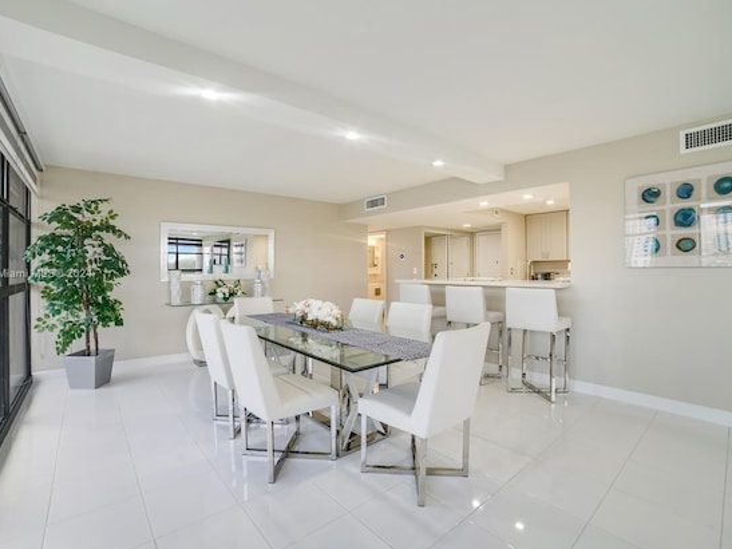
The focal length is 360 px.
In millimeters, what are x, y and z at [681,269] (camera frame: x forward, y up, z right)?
(3238, 40, 2699)

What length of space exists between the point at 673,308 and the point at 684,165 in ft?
4.02

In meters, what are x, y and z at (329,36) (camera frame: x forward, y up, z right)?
(1.90, 1.25, -0.20)

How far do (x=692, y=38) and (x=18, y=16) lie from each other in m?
3.29

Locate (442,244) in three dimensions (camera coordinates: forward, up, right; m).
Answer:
(8.66, 0.71, 1.78)

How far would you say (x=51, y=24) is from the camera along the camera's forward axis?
157cm

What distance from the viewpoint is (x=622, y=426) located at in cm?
298

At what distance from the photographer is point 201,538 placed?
1.63 metres

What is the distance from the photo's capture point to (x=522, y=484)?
215 cm

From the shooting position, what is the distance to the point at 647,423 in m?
3.04

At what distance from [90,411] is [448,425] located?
3070 millimetres

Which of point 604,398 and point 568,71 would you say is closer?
point 568,71

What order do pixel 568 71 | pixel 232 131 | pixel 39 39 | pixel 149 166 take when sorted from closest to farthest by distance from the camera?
pixel 39 39 < pixel 568 71 < pixel 232 131 < pixel 149 166

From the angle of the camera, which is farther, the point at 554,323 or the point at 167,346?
the point at 167,346

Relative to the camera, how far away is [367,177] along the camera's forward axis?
15.6 ft

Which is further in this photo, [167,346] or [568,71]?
[167,346]

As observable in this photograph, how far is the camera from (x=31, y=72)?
2.12m

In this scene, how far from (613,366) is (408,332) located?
2049mm

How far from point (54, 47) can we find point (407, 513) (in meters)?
2.88

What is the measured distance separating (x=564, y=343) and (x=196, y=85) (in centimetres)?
404

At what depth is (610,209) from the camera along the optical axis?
3600mm

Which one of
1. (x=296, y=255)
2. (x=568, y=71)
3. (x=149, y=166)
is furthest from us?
(x=296, y=255)

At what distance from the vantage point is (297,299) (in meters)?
6.04
